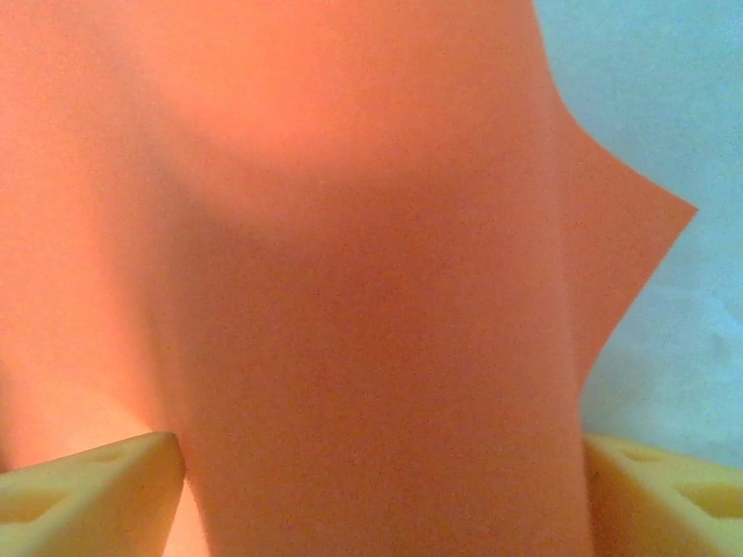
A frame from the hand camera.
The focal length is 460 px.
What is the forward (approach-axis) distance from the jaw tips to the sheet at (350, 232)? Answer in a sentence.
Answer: Along the tool axis, the sheet at (350, 232) sits beyond the tool tip by 1.1 cm.
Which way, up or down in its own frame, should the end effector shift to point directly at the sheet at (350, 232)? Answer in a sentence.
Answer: In gripper coordinates, the vertical direction toward the sheet at (350, 232) is up.
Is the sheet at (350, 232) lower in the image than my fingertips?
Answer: No.
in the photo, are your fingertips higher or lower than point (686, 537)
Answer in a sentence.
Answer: In the photo, the fingertips appear higher than point (686, 537).
